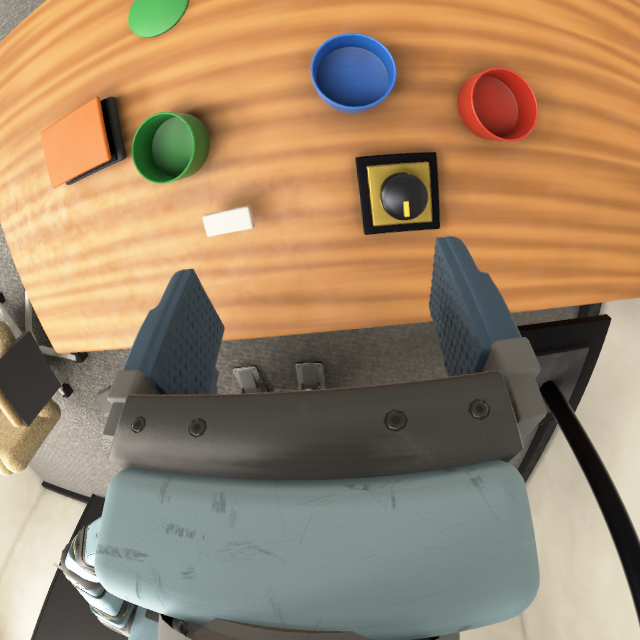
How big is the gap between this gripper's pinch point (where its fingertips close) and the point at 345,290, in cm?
32.3

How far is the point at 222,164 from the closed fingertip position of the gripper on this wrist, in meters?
0.33

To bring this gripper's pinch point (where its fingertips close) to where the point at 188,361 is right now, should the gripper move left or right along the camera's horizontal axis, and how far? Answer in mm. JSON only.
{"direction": "left", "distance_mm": 48}

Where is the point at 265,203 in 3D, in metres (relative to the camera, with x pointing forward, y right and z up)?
(0.392, -0.070, 0.150)

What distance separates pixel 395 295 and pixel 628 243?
0.44 metres

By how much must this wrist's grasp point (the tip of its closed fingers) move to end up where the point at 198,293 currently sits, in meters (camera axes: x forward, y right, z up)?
(-0.005, -0.049, -0.003)

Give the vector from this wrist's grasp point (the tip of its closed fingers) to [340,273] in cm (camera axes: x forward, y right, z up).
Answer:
(30.7, 2.9, 5.0)

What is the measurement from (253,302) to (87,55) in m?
0.48

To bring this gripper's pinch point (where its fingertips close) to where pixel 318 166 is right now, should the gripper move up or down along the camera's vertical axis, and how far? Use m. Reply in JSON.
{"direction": "up", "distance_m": 0.175}

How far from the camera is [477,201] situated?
14.56 inches

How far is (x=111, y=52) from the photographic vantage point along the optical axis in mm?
272

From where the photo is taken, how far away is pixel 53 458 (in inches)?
96.47

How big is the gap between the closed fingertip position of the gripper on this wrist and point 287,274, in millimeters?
319

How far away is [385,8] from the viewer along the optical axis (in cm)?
25.0

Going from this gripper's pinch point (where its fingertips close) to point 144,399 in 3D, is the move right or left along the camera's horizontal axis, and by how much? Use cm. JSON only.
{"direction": "left", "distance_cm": 4.4}

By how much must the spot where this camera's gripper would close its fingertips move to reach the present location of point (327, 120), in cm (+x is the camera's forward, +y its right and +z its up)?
(20.4, 1.0, 22.5)

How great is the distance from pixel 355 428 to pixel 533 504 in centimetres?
263.1

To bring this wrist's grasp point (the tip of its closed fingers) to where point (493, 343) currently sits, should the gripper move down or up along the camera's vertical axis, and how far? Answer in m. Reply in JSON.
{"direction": "down", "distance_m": 0.020}

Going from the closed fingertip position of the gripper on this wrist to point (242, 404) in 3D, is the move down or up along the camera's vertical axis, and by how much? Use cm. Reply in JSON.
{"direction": "down", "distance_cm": 3.2}

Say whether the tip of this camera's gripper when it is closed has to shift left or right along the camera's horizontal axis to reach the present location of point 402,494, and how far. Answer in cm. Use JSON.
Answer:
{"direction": "right", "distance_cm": 1.6}
